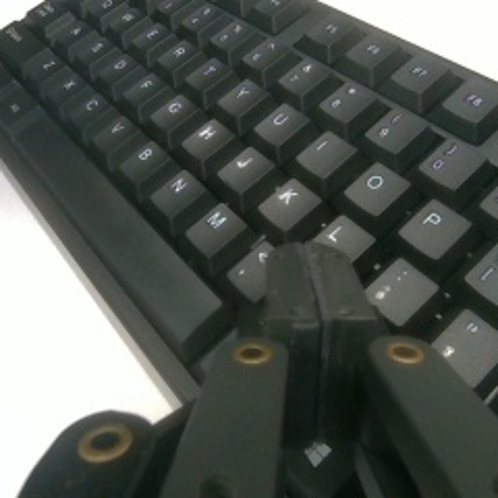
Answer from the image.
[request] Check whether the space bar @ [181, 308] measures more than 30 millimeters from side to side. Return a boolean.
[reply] false
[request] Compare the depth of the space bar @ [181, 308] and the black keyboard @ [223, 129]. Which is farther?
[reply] the black keyboard
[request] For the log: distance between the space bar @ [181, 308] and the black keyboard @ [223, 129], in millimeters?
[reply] approx. 60 millimeters
